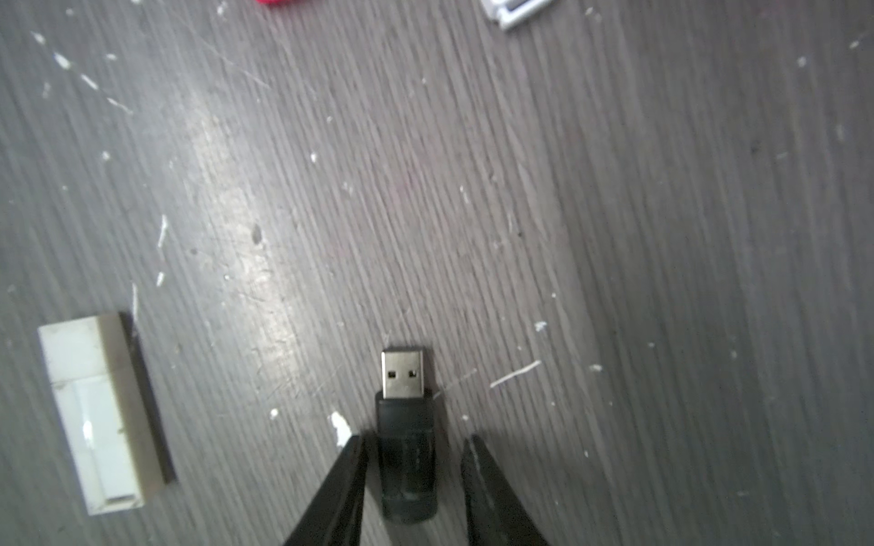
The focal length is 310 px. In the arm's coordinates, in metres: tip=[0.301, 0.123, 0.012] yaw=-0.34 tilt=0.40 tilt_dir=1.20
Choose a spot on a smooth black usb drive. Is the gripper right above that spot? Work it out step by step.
Smooth black usb drive: at (405, 402)
Spot straight below the gripper: (423, 449)
Offset right in the image: about -0.006 m
Offset up in the image: about 0.019 m
Image right, in the arm's axes = (cos(yaw), sin(yaw)) = (cos(-0.34), sin(-0.34)) = (0.943, -0.333)
Image up, in the arm's axes = (-sin(yaw), cos(yaw)) = (0.333, 0.943)
Move = offset right * image right + offset up * image up = -0.006 * (0.943, -0.333) + 0.019 * (0.333, 0.943) = (0.001, 0.020) m
New position = tip + move = (0.301, 0.123) + (0.001, 0.020) = (0.302, 0.143) m
Length of the move = sqrt(0.001^2 + 0.020^2) = 0.02002 m
Lined up (within 0.02 m)? 0.02002 >= 0.02, so no
